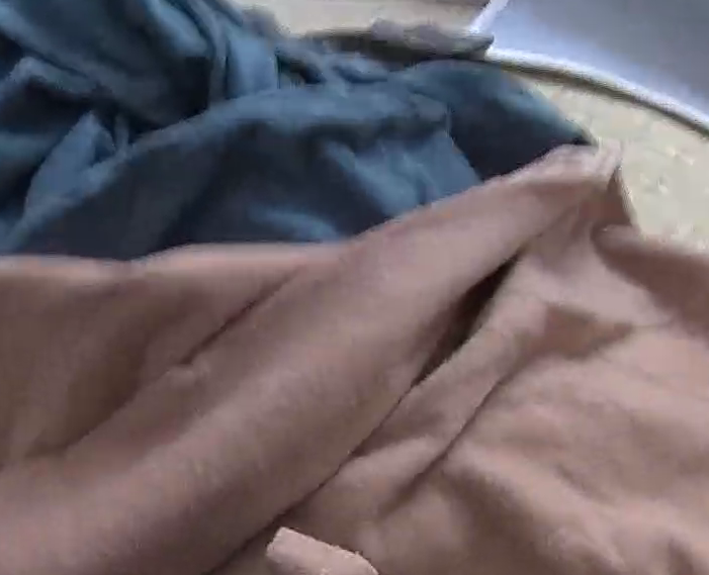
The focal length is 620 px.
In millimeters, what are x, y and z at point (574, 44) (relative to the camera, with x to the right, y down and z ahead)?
(174, -205, 456)

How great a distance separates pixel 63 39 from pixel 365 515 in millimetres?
183

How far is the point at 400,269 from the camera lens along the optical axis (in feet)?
0.524

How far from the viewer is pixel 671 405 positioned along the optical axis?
185mm

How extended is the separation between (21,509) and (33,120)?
0.409ft

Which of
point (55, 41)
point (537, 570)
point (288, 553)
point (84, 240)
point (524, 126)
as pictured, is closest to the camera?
point (288, 553)

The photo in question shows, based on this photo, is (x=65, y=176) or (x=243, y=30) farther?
(x=243, y=30)

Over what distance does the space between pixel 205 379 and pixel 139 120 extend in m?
0.101

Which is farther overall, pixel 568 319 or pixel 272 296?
pixel 568 319

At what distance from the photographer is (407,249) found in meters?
0.164

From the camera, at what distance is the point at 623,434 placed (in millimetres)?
173

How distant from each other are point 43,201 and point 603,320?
0.178 m

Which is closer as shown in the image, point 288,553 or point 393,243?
point 288,553

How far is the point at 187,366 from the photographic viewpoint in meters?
0.143

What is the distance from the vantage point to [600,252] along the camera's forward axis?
0.750ft

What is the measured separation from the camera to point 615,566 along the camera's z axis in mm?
143

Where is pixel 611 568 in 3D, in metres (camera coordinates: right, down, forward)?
(0.069, 0.070, 0.143)

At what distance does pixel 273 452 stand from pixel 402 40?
35.5 cm

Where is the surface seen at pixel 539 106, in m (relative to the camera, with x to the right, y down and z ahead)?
(0.087, -0.090, 0.281)

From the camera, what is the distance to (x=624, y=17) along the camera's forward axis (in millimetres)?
482

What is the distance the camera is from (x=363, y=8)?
54.4 cm

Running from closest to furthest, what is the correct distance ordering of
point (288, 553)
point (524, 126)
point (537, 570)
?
1. point (288, 553)
2. point (537, 570)
3. point (524, 126)

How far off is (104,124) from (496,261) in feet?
0.428
